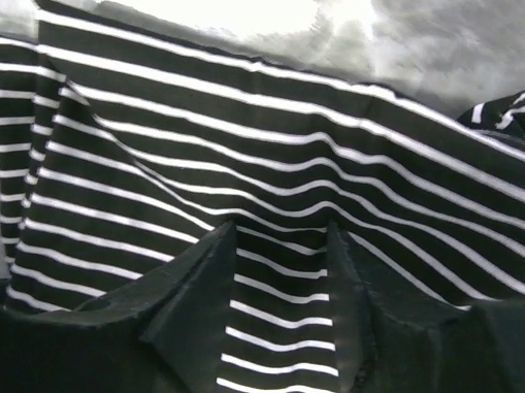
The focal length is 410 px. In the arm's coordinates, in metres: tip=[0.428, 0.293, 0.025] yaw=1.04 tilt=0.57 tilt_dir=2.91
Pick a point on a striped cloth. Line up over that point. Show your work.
Striped cloth: at (133, 137)
Spot straight below the gripper: (279, 232)
Error right in the picture: about -0.050 m
Error up in the picture: about 0.036 m
Picture right, in the arm's axes = (cos(yaw), sin(yaw)) = (cos(1.04), sin(1.04)) = (0.506, 0.862)
Picture up, in the arm's axes = (-sin(yaw), cos(yaw)) = (-0.862, 0.506)
Move = error right * picture right + error up * picture up = -0.050 * (0.506, 0.862) + 0.036 * (-0.862, 0.506) = (-0.056, -0.025) m
Goal = tip + move = (0.428, 0.293) + (-0.056, -0.025) = (0.372, 0.268) m
Length of the move = sqrt((-0.056)^2 + (-0.025)^2) = 0.061 m
Lined up before moving (within 0.02 m)? 0.061 >= 0.02, so no
